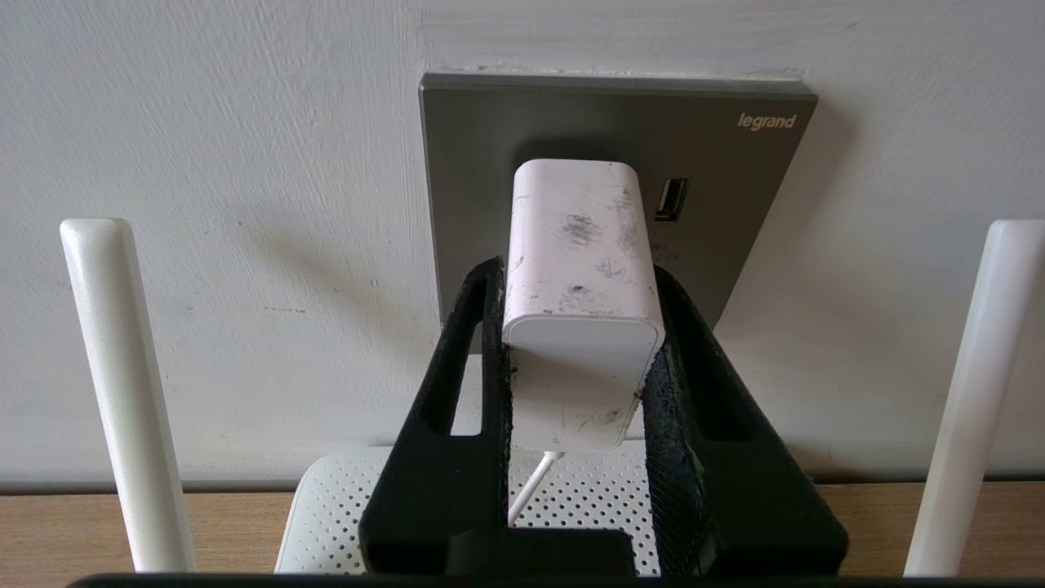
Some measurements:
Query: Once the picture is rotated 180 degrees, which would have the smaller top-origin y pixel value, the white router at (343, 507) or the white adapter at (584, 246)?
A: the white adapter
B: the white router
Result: B
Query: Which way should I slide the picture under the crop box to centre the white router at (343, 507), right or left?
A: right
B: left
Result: A
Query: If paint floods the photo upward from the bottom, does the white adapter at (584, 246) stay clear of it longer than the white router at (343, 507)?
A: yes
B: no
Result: A
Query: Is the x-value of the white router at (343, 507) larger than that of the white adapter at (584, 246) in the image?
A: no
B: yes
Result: A
